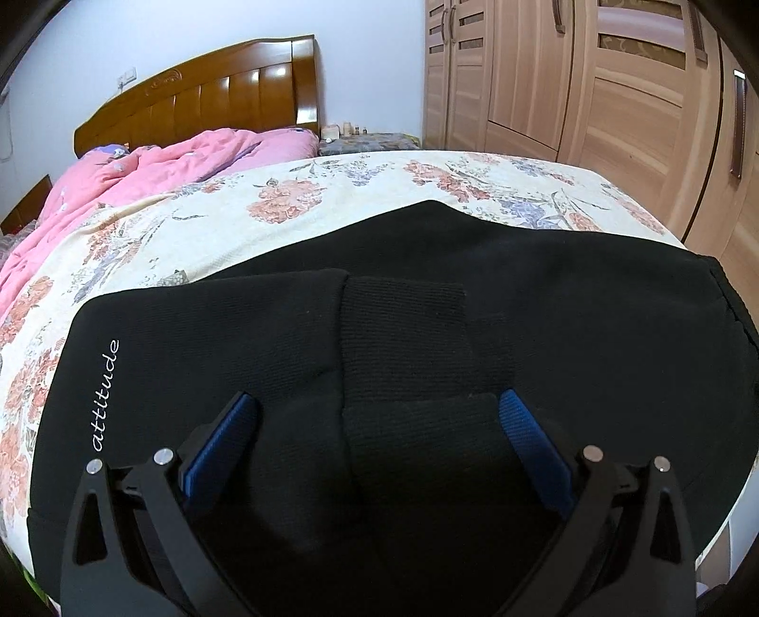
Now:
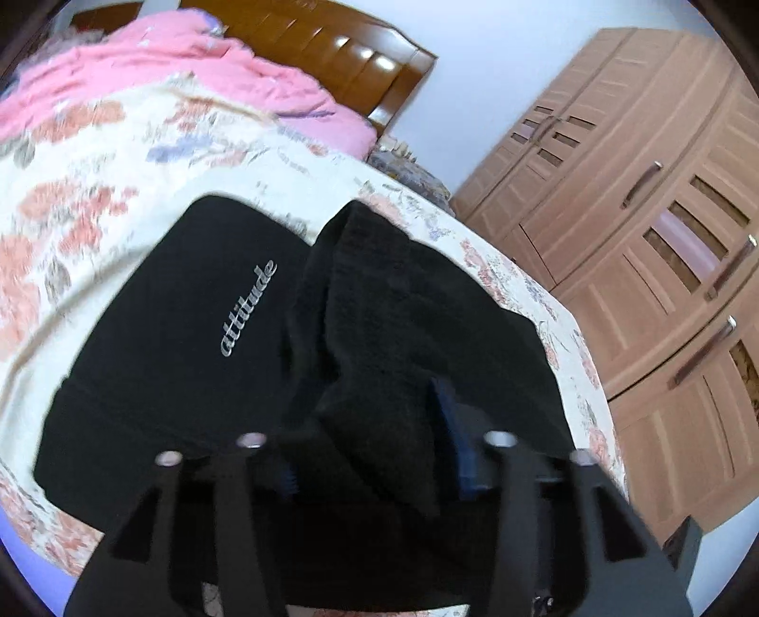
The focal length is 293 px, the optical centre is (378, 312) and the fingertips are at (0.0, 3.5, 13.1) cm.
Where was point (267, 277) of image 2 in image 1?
[113, 358]
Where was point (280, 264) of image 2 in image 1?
[122, 338]
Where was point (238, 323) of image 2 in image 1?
[101, 414]
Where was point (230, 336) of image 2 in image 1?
[98, 431]
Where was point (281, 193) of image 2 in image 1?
[171, 254]
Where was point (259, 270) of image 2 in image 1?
[104, 356]
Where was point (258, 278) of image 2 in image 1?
[107, 363]
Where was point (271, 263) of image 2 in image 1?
[113, 342]
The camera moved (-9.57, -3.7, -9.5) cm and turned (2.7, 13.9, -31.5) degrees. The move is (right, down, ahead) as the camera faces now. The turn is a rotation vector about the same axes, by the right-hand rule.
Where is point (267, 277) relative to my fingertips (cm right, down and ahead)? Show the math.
Match in image 1: (113, 358)
Lens distortion: too large to triangulate
Depth ≈ 16.9 cm
Right of the camera ≈ -6.8 cm
Down from the camera ≈ -2.1 cm
Offset = (right, down, depth) - fingertips = (-6.8, -2.1, 16.9) - (0.0, 3.5, 13.1) = (-6.8, -5.6, 3.8) cm
If I closed now, would that point be between the fingertips? no
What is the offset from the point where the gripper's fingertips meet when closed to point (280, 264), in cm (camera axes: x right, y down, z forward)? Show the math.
Match in image 1: (122, 338)
Lens distortion: too large to triangulate
Depth ≈ 17.8 cm
Right of the camera ≈ -6.3 cm
Down from the camera ≈ -3.1 cm
Offset = (right, down, depth) - fingertips = (-6.3, -3.1, 17.8) - (0.0, 3.5, 13.1) = (-6.3, -6.6, 4.7) cm
If I closed now, would that point be between the fingertips? no
